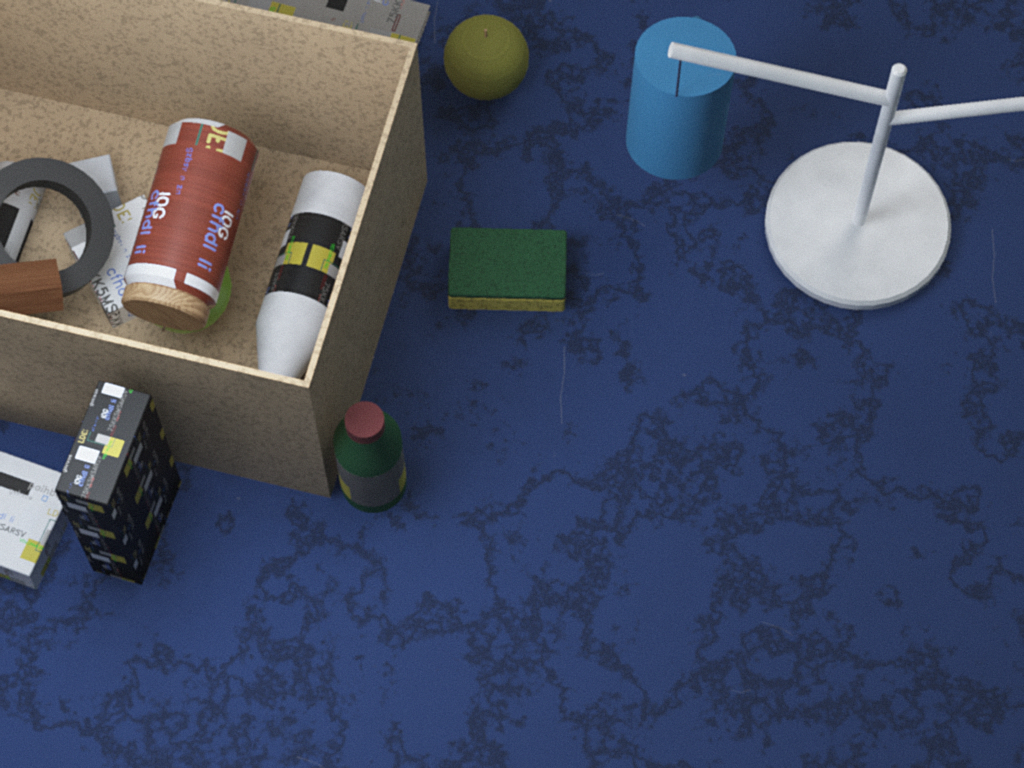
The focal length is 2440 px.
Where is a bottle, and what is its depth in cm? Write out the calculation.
Pixel: (370, 458)
Endpoints: (336, 462), (402, 451)
Size in pixels = sqrt((402 - 336)^2 + (462 - 451)^2) = 67 px
Physical size ≈ 5.2 cm
Depth = focal length * physical size / size in pixels = 2440 * 5.2 / 67 = 189.4 cm
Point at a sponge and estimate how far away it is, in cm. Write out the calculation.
Pixel: (507, 269)
Endpoints: (449, 268), (565, 270)
Size in pixels = sqrt((565 - 449)^2 + (270 - 268)^2) = 116 px
Physical size ≈ 9.6 cm
Depth = focal length * physical size / size in pixels = 2440 * 9.6 / 116 = 201.9 cm
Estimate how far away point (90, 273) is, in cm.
196.5
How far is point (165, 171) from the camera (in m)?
1.893
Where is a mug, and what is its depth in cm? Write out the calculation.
Pixel: (687, 117)
Endpoints: (672, 178), (689, 17)
Size in pixels = sqrt((689 - 672)^2 + (178 - 17)^2) = 162 px
Physical size ≈ 13.2 cm
Depth = focal length * physical size / size in pixels = 2440 * 13.2 / 162 = 198.8 cm
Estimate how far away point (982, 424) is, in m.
1.993
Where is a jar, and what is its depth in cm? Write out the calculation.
Pixel: (189, 224)
Endpoints: (160, 324), (218, 123)
Size in pixels = sqrt((218 - 160)^2 + (324 - 123)^2) = 209 px
Physical size ≈ 16.2 cm
Depth = focal length * physical size / size in pixels = 2440 * 16.2 / 209 = 189.1 cm
